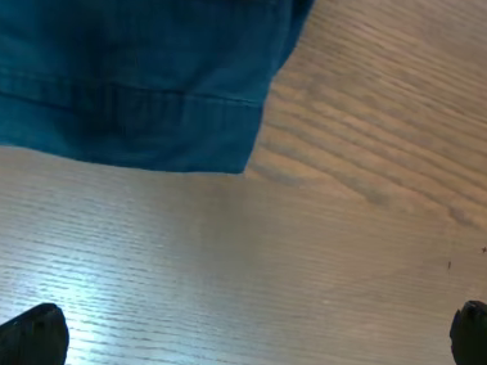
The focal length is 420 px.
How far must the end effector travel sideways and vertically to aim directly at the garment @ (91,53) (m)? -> Left 0.076 m and up 0.040 m
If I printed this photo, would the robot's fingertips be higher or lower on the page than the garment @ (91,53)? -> Lower
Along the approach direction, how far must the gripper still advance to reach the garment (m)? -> Roughly 0.121 m
